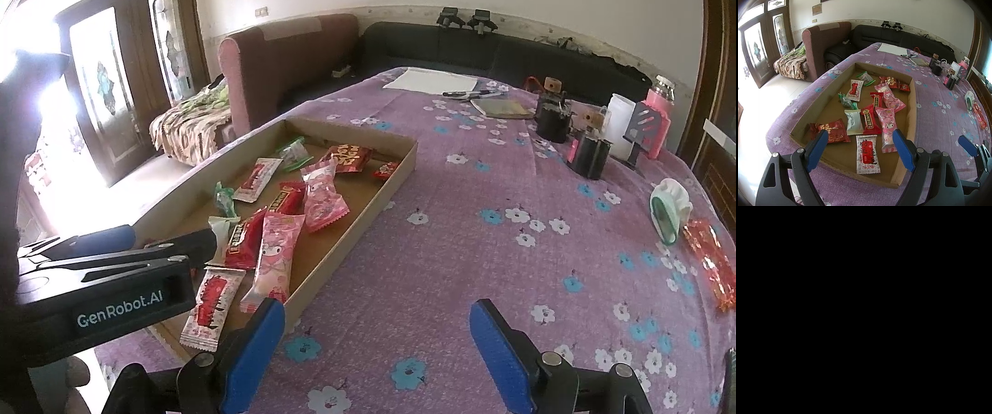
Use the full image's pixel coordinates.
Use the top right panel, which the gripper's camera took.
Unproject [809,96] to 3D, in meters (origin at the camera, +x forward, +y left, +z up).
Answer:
(0.244, 0.139, 0.020)

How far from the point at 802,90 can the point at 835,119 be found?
1.502m

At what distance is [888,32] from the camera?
3.903 ft

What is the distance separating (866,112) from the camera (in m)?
0.205

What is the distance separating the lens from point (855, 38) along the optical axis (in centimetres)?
139.8

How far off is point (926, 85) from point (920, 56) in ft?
1.175

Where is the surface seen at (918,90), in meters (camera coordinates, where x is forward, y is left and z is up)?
(0.288, -0.197, 0.045)

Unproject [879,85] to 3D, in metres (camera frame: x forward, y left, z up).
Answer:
(0.265, -0.053, 0.051)

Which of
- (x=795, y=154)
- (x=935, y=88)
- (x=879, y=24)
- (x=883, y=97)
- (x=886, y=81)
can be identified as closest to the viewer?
(x=795, y=154)

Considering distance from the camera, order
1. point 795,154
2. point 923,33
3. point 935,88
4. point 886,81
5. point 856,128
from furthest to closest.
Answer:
point 923,33
point 935,88
point 886,81
point 856,128
point 795,154

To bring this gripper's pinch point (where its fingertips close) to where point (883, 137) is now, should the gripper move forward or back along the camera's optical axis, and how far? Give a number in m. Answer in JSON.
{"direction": "forward", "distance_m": 0.040}

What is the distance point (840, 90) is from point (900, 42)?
1454 millimetres

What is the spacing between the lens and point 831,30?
3.555 feet

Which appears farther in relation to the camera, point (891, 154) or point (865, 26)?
point (865, 26)

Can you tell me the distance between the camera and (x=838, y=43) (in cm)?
133.7

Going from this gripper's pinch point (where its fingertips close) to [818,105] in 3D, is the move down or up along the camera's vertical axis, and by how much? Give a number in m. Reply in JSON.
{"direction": "up", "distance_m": 0.032}

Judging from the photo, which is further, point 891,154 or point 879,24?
point 879,24

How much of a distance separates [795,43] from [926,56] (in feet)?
11.499

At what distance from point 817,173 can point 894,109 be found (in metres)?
0.207

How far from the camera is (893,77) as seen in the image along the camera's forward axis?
0.296 metres

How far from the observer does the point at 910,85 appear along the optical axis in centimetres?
27.0

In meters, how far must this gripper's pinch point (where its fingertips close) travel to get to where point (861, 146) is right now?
0.050

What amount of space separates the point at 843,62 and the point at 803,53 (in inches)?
69.61

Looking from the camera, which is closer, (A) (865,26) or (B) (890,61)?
(B) (890,61)

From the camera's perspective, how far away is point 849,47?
1.341 meters

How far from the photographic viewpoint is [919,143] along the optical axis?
172mm

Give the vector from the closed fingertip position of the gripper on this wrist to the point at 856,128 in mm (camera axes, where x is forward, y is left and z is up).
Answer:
(53, 6, -13)
